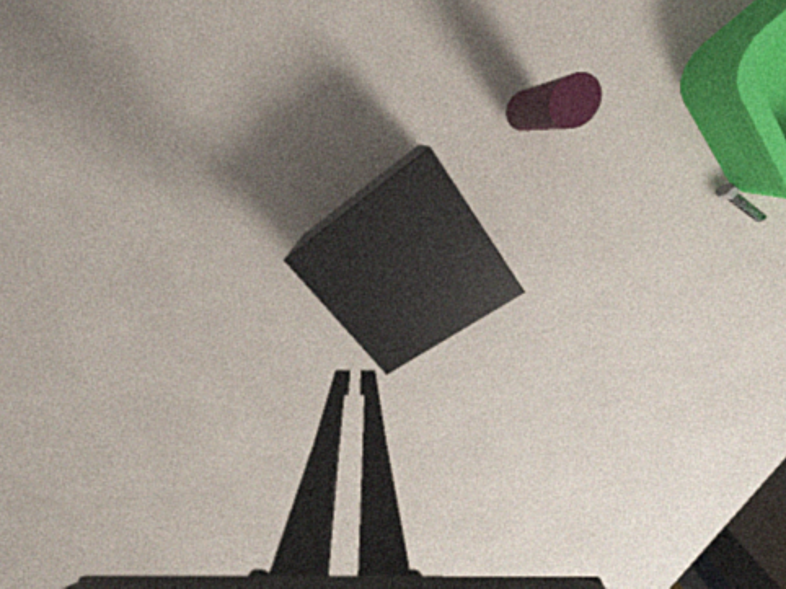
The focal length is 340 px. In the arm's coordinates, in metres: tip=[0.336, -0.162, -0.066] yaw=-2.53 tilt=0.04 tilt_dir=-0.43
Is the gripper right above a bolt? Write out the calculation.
Bolt: pixel (739, 201)
Spot straight below the gripper: (358, 339)
Gap right in the picture ≈ 0.230 m
Gap up in the picture ≈ 0.070 m
Picture right, in the arm's axes = (cos(yaw), sin(yaw)) = (cos(-2.53), sin(-2.53)) = (-0.819, -0.574)
Picture up, in the arm's axes = (-sin(yaw), cos(yaw)) = (0.574, -0.819)
Move = gap right × picture right + gap up × picture up = 0.230 × (-0.819, -0.574) + 0.070 × (0.574, -0.819) = (-0.148, -0.189) m
Target = tip + move = (0.336, -0.162) + (-0.148, -0.189) = (0.188, -0.351) m
Length of the move = √((-0.148)² + (-0.189)²) = 0.240 m
Lined up (within 0.02 m)? 0.240 ≥ 0.02, so no
